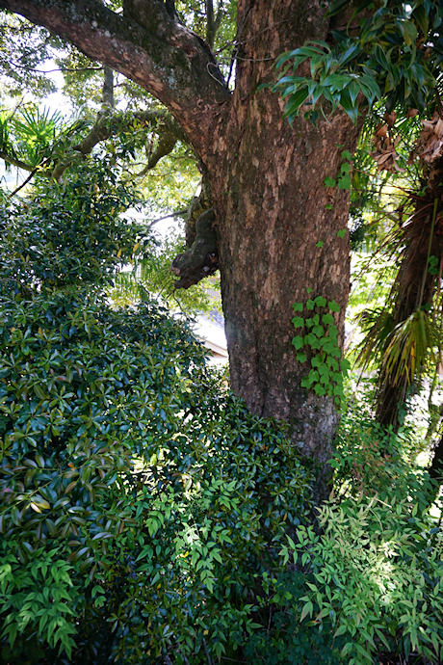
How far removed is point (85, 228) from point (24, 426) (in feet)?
4.14

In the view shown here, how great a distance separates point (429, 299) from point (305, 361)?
1158 millimetres

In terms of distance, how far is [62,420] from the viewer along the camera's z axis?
121 cm

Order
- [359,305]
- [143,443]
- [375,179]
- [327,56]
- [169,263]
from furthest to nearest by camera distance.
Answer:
1. [359,305]
2. [169,263]
3. [375,179]
4. [143,443]
5. [327,56]

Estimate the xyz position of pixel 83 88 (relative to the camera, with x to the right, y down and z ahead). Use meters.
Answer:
(-1.80, -3.18, 4.88)

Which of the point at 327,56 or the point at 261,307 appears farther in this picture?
the point at 261,307

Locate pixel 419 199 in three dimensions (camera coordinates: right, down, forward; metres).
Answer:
(1.37, -0.92, 2.59)

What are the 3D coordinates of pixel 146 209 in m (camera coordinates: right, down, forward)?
(-0.91, -1.50, 4.57)

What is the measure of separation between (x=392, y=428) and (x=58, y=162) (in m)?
2.81

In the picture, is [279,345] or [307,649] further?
[279,345]

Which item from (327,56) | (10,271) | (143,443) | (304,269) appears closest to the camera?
(327,56)

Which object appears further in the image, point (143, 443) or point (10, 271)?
point (10, 271)

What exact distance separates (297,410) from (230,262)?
3.32 feet

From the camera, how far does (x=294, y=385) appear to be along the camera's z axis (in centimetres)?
228

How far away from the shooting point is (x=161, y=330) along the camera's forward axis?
2016mm

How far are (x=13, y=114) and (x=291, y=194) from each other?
1.88m

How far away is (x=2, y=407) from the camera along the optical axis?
1151 mm

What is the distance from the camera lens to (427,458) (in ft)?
14.7

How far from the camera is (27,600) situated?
1.06m

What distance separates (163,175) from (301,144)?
408cm

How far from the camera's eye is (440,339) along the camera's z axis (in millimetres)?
2473

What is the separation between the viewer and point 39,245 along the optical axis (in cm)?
190

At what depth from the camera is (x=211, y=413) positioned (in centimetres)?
194
